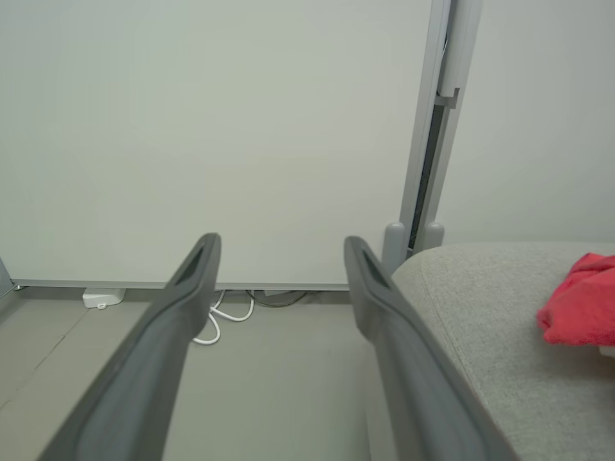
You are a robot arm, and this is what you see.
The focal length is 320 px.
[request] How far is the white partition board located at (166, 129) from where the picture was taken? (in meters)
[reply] 0.571
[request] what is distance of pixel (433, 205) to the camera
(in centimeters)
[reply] 66.0
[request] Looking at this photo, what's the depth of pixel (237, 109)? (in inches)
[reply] 22.0
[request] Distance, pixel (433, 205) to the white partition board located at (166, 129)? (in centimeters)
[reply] 54.8
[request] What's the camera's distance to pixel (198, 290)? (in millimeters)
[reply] 79
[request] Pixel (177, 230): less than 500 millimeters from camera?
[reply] no
